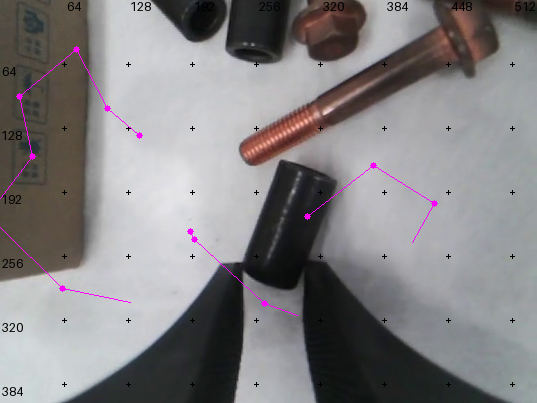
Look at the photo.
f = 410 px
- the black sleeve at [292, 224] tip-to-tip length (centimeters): 4
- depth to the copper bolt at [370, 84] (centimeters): 12
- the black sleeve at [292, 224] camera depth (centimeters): 12
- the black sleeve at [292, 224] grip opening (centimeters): 2
